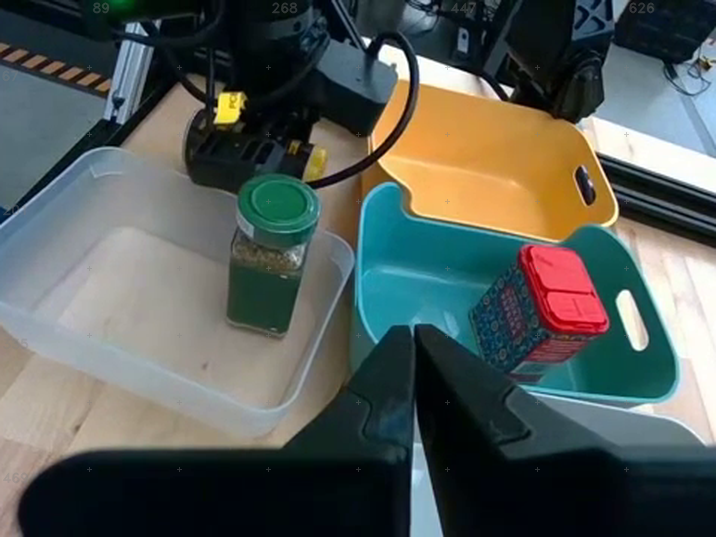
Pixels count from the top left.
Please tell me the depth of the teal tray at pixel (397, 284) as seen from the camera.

roughly 38.5 cm

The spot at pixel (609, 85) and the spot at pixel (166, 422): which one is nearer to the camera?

the spot at pixel (166, 422)

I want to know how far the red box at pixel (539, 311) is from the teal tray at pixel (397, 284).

roughly 11.9 cm

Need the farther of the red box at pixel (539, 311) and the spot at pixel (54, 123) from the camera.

the spot at pixel (54, 123)

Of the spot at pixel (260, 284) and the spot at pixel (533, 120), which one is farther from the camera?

the spot at pixel (533, 120)

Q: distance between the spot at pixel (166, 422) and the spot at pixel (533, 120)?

roughly 40.4 cm

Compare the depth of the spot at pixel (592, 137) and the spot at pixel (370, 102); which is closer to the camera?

the spot at pixel (370, 102)

